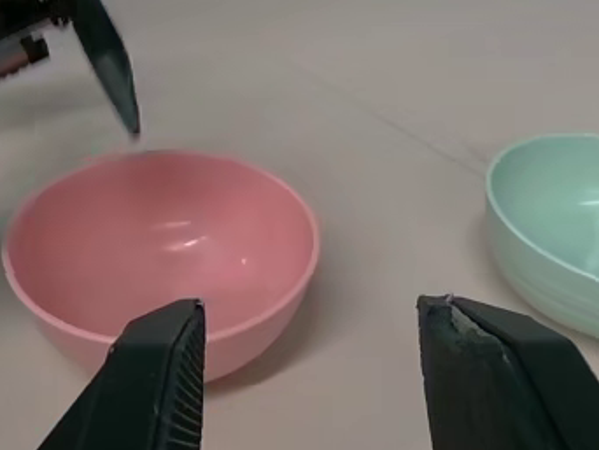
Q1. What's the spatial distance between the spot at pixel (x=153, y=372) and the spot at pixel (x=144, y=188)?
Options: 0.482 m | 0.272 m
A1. 0.272 m

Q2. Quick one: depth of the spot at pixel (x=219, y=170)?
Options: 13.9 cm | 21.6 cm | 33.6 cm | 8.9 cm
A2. 33.6 cm

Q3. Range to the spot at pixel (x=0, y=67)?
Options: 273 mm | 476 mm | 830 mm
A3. 273 mm

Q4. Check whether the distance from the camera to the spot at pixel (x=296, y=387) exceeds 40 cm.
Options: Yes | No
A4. No

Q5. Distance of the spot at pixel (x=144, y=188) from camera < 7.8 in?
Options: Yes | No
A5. No

